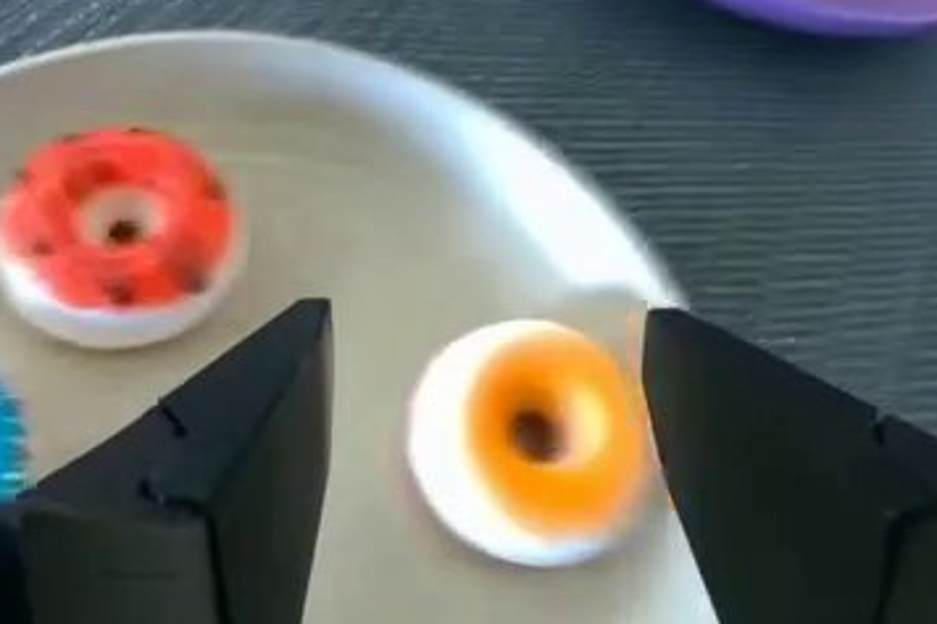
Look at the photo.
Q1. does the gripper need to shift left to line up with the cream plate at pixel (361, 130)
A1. Yes.

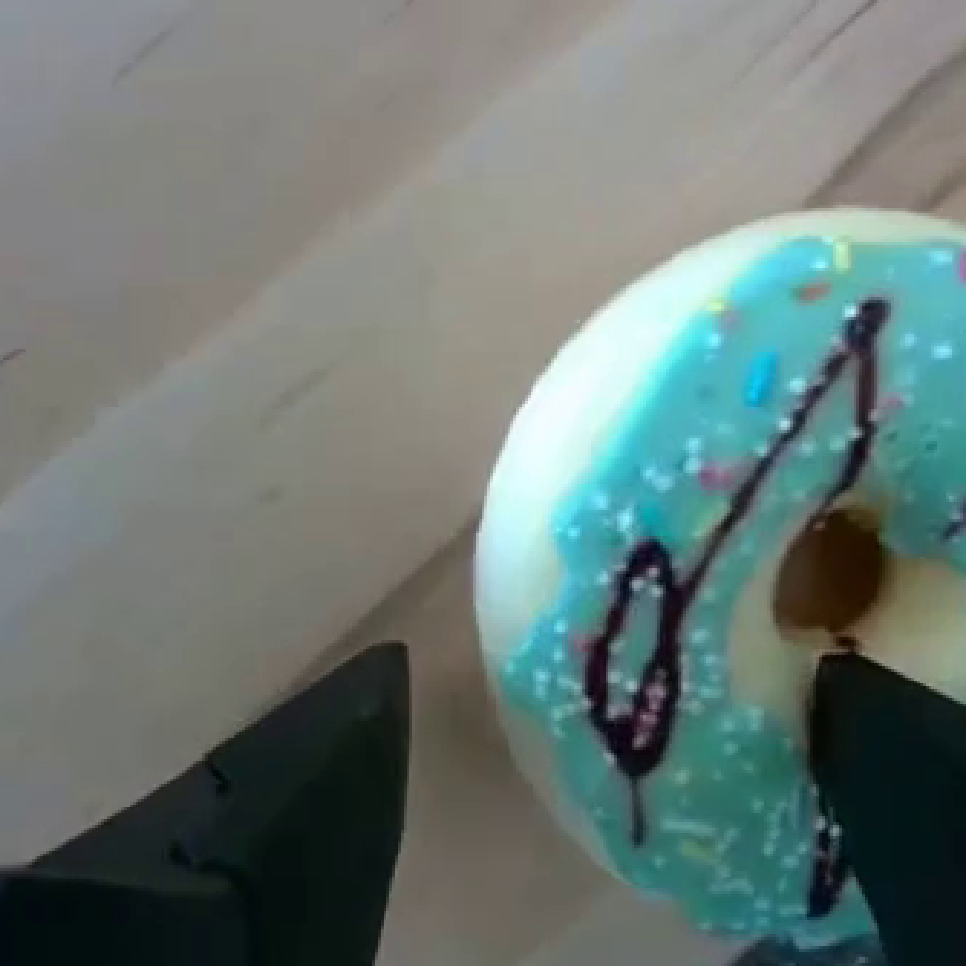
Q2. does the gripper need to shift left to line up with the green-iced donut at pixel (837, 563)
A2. No.

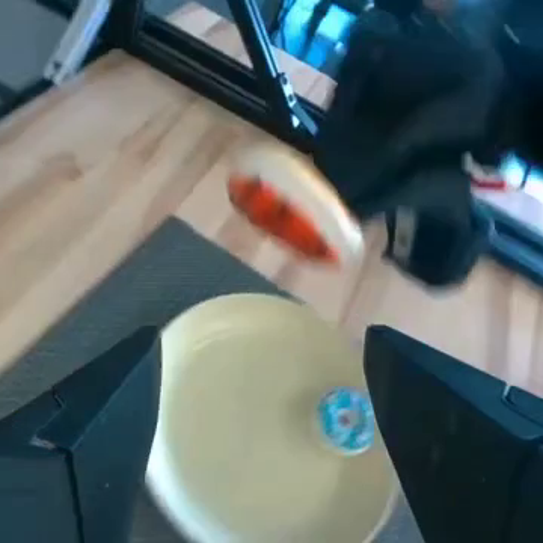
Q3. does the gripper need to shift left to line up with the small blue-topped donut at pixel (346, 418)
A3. No.

